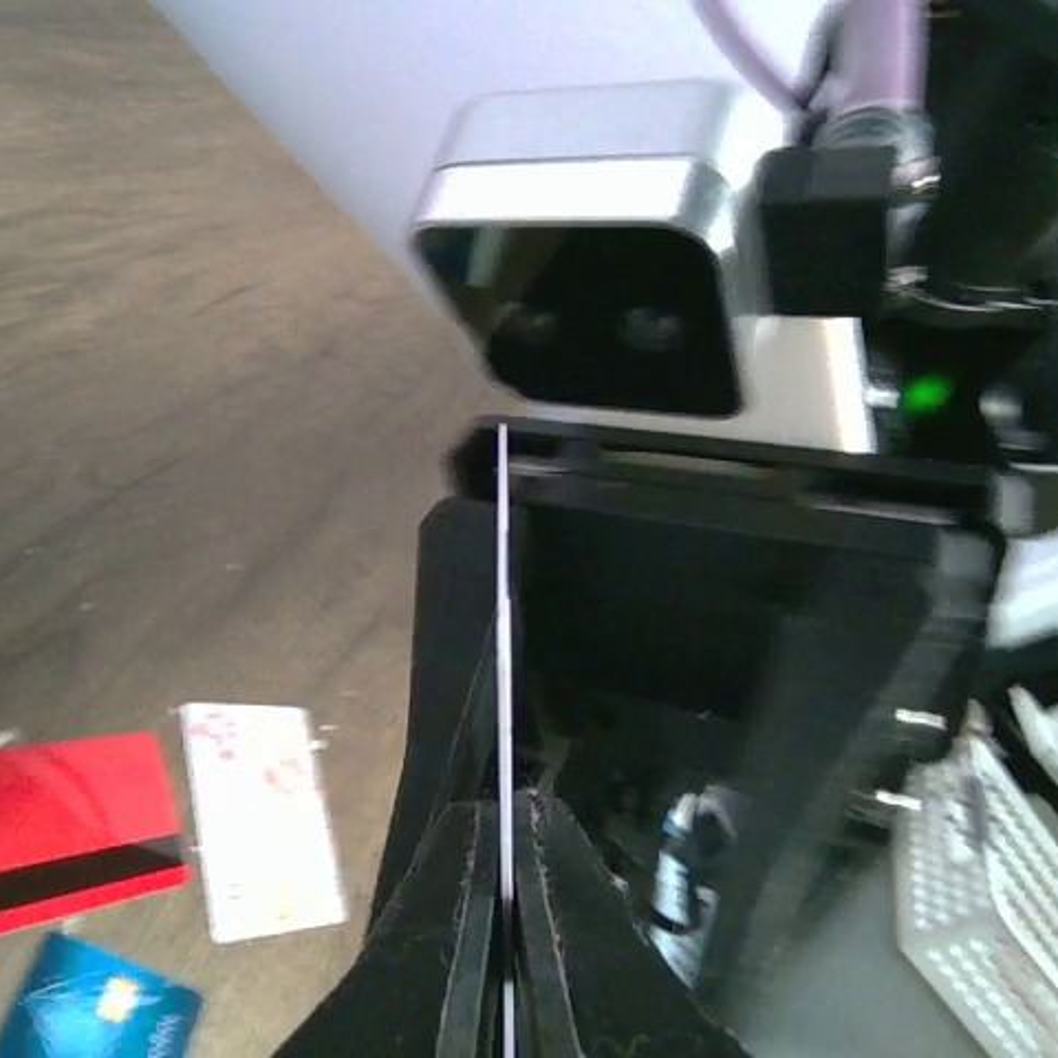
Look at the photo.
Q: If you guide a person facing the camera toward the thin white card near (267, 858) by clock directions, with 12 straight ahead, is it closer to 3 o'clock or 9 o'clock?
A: 3 o'clock
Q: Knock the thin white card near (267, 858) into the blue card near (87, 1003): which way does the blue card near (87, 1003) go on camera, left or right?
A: left
